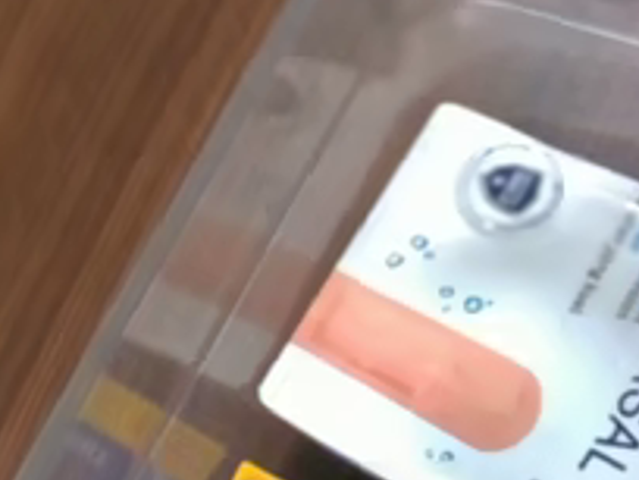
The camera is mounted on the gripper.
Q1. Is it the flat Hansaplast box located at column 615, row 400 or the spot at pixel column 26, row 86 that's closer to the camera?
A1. The flat Hansaplast box located at column 615, row 400.

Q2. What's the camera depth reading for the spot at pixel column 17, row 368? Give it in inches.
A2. Roughly 11.3 inches.

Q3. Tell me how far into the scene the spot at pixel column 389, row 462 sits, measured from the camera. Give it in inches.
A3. Roughly 8.3 inches.

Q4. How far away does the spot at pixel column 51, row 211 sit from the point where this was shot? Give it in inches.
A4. Roughly 11.9 inches.

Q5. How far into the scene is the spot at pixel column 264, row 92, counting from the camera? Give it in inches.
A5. Roughly 6.9 inches.

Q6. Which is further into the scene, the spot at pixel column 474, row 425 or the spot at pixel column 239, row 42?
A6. The spot at pixel column 239, row 42.

